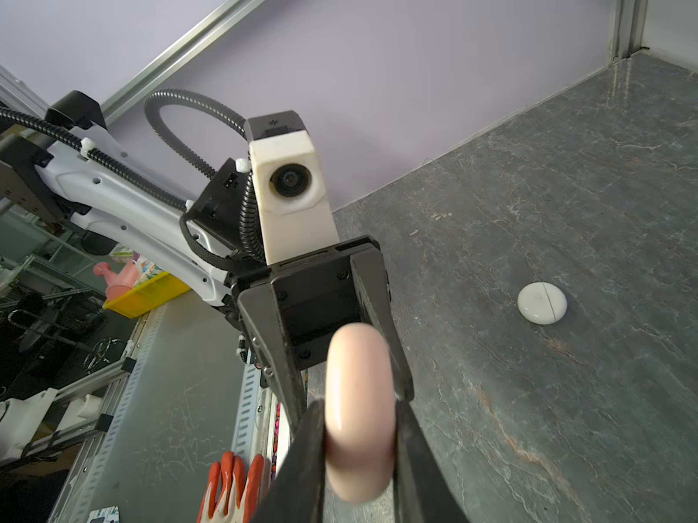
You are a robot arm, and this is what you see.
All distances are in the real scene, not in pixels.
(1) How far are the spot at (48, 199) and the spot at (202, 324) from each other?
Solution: It comes to 0.451 m.
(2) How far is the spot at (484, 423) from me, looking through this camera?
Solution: The spot at (484, 423) sits about 0.325 m away.
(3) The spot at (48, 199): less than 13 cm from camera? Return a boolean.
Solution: False
